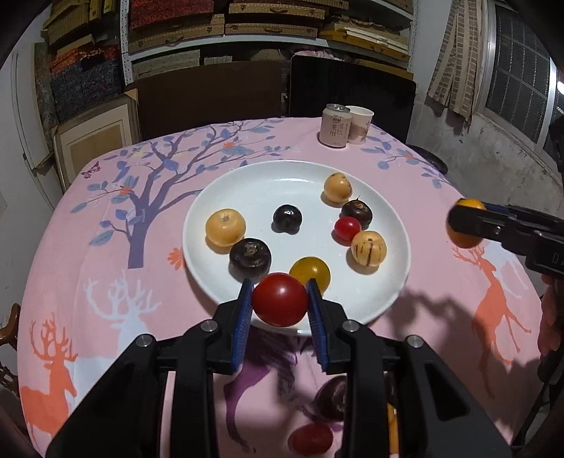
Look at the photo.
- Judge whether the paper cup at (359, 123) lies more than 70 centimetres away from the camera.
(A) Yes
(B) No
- B
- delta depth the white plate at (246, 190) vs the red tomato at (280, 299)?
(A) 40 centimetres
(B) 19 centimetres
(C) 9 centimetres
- B
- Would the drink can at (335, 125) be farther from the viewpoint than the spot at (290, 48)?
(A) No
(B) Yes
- A
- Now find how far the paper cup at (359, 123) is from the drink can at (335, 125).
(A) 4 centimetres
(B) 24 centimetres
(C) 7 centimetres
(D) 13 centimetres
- C
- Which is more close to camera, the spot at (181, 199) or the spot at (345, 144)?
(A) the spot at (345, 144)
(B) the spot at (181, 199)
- B
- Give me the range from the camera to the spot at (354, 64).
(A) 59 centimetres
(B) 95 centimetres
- B
